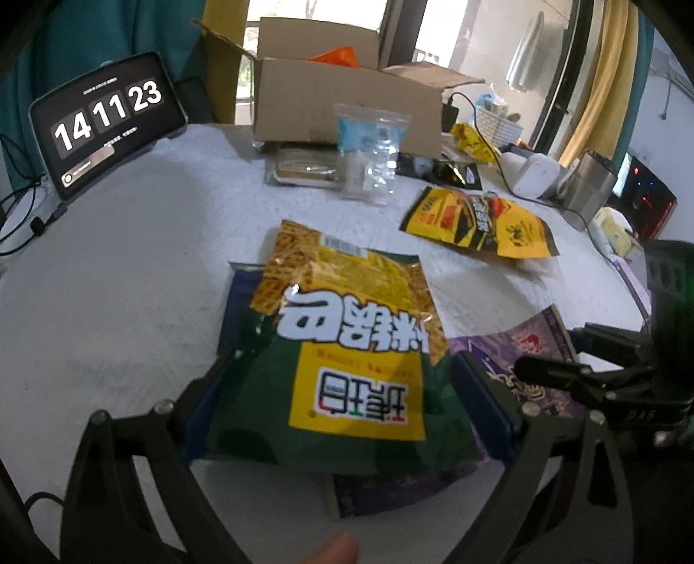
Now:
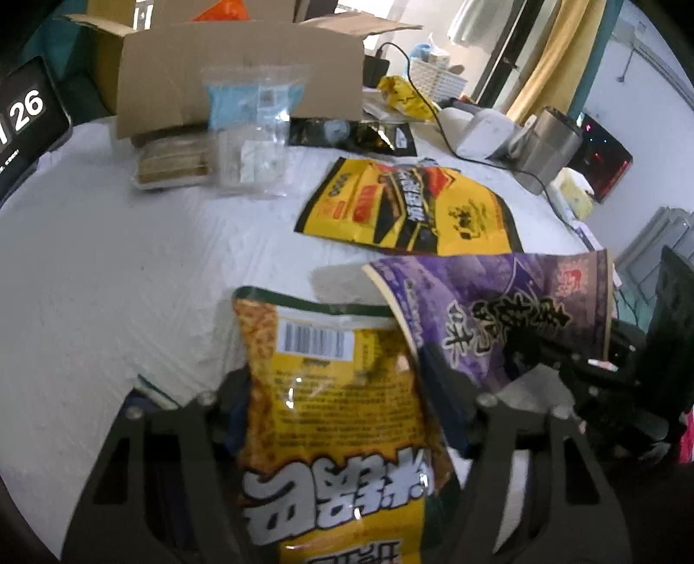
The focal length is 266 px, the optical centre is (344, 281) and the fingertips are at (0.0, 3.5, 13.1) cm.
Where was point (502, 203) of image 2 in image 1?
[545, 224]
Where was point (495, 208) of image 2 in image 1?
[538, 227]
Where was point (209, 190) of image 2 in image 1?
[332, 193]
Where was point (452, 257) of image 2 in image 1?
[507, 257]
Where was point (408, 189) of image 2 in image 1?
[478, 209]
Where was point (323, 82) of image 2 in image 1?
[414, 126]
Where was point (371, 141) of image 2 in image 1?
[447, 176]
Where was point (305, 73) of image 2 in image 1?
[406, 119]
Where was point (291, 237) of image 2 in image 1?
[397, 233]
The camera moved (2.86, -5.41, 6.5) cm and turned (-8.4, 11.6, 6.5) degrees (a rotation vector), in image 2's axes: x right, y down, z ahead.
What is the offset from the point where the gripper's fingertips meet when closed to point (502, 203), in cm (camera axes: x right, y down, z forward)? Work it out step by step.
Match in image 1: (545, 224)
Lens distortion: too large to triangulate
Depth by eye ≈ 18.3 cm
Right of the camera ≈ 12.9 cm
Down from the camera ≈ -6.4 cm
From the fingertips = (right, down, depth) − fingertips = (12.9, -6.4, 18.3) − (0.0, 3.5, 13.1) = (12.9, -9.9, 5.2) cm
Between the fingers? no
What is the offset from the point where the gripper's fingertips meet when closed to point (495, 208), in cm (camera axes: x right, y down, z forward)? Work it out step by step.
Match in image 1: (538, 227)
Lens distortion: too large to triangulate
Depth by eye ≈ 18.1 cm
Right of the camera ≈ 11.9 cm
Down from the camera ≈ -5.8 cm
From the fingertips = (right, down, depth) − fingertips = (11.9, -5.8, 18.1) − (0.0, 3.5, 13.1) = (11.9, -9.3, 5.0) cm
Between the fingers? no
